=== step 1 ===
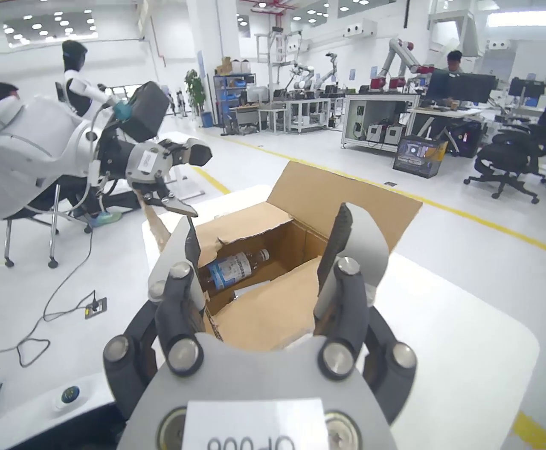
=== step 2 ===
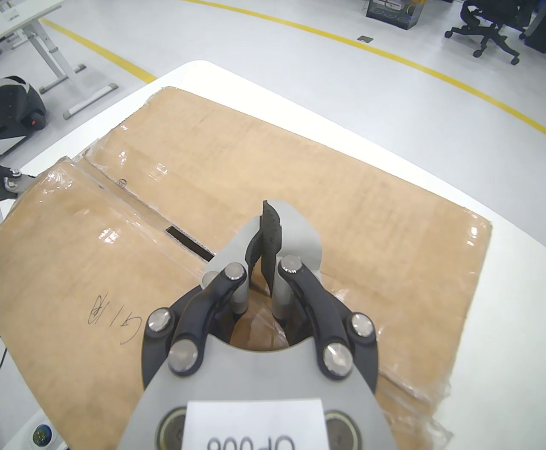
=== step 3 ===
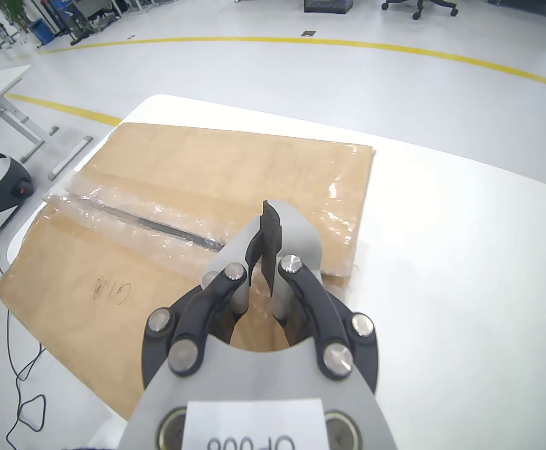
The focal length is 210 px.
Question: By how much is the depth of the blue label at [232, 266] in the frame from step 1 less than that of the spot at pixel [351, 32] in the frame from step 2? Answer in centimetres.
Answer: 134 centimeters

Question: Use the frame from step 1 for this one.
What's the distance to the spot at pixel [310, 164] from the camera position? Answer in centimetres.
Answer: 313 centimeters

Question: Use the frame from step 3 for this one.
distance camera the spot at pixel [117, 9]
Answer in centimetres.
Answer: 358 centimeters

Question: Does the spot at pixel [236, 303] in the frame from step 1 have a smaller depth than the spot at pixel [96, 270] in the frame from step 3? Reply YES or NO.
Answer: NO

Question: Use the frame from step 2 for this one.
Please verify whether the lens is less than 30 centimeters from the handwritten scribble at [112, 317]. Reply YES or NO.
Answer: YES

